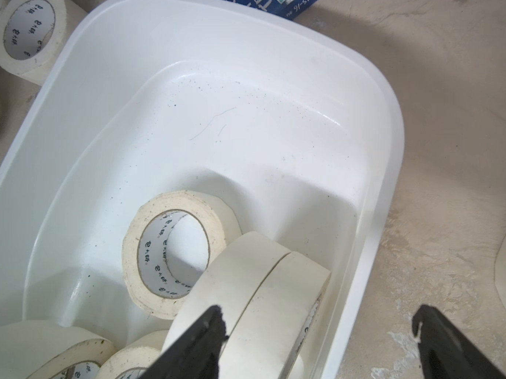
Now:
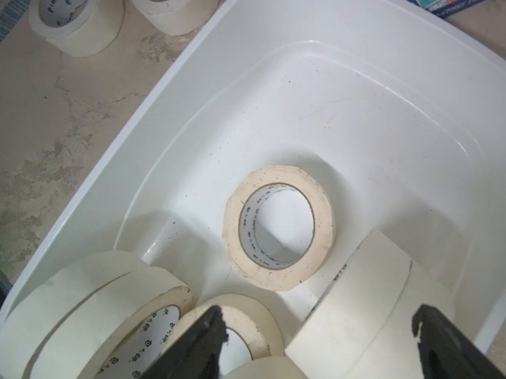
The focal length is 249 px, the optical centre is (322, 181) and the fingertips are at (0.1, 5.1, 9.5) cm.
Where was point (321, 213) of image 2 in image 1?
[212, 229]
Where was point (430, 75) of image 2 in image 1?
[289, 67]
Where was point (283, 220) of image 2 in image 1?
[192, 245]
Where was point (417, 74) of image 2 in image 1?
[281, 68]
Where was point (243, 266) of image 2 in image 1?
[148, 302]
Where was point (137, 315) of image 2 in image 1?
out of view
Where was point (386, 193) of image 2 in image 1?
[284, 191]
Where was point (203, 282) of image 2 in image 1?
[127, 327]
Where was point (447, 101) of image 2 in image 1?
[313, 89]
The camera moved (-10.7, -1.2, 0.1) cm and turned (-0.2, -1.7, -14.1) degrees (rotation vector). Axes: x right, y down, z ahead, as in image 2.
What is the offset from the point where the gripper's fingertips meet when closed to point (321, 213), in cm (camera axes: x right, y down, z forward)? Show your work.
Match in image 1: (212, 229)
Lens distortion: small
With the camera's turn undone = (212, 229) rotated by (0.2, 1.7, 14.1) degrees = (213, 201)
Disparity in x = 213 - 321 = -108 px
Pixels from centre = 213 - 322 = -109 px
Depth = (focal length * move right - pixels from centre * move ahead) / disparity = (249 * (-10.7) - (-109) * 0.1) / (-108) = (-2664.3 - (-10.9)) / (-108) = -2653.4 / (-108) = 24.6 cm
Right of the camera ≈ -0.1 cm
Down from the camera ≈ 2.9 cm
Offset = (right, down, depth) - fingertips = (-0.1, 2.9, 24.6) - (0.1, 5.1, 9.5) = (-0.2, -2.2, 15.1) cm
Between the fingers? no
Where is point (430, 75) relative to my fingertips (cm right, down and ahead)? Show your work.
Match in image 1: (289, 67)
Lens distortion: small
With the camera's turn undone = (289, 67) rotated by (0.2, 1.7, 14.1) degrees = (325, 62)
Disparity in x = 325 - 430 = -105 px
Pixels from centre = 325 - 322 = 3 px
Depth = (focal length * move right - pixels from centre * move ahead) / disparity = (249 * (-10.7) - 3 * 0.1) / (-105) = (-2664.3 - 0.3) / (-105) = -2664.6 / (-105) = 25.4 cm
Right of the camera ≈ 11.0 cm
Down from the camera ≈ -10.1 cm
Offset = (right, down, depth) - fingertips = (11.0, -10.1, 25.4) - (0.1, 5.1, 9.5) = (10.9, -15.2, 15.9) cm
Between the fingers? no
